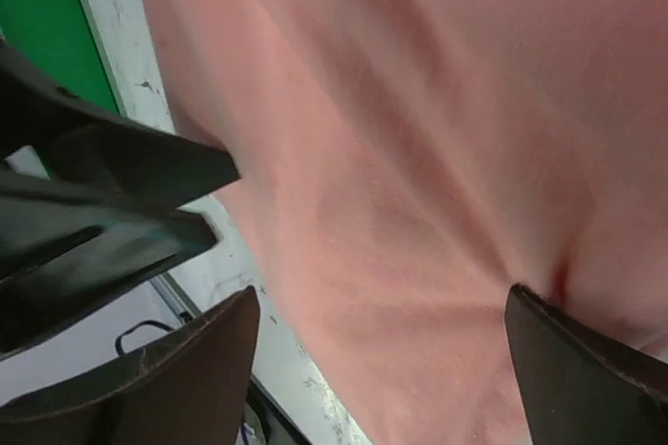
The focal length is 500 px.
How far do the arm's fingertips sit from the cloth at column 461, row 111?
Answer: 60 mm away.
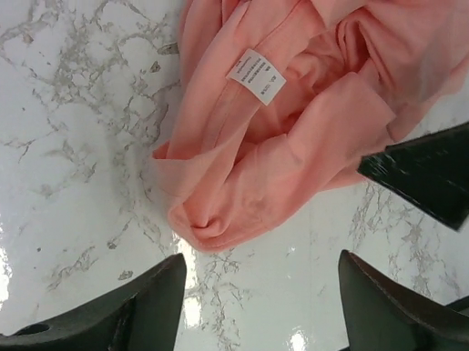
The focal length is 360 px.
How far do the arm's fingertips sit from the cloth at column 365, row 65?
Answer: 214 mm away.
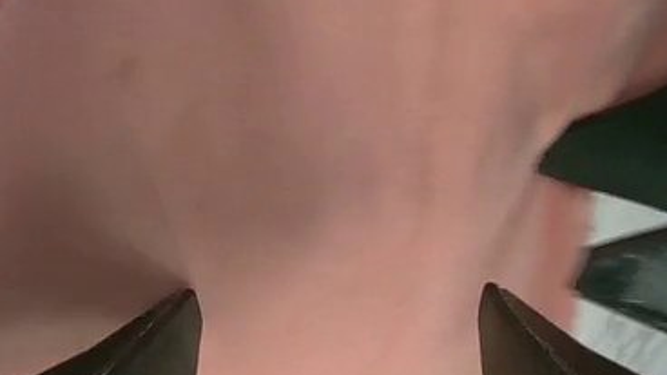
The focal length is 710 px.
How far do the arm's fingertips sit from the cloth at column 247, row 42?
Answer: 58 mm away.
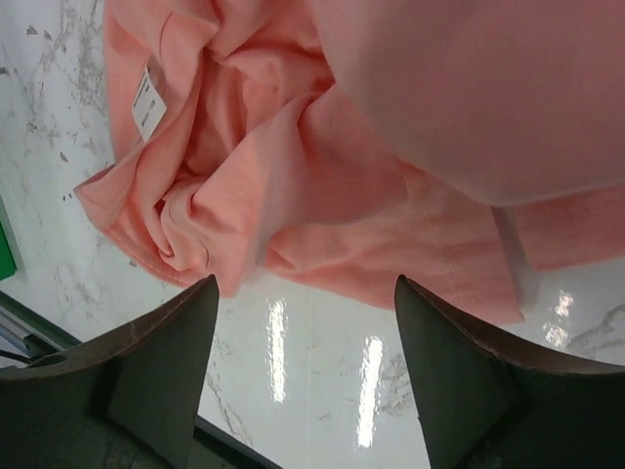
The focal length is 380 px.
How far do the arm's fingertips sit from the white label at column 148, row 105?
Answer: 111 mm away.
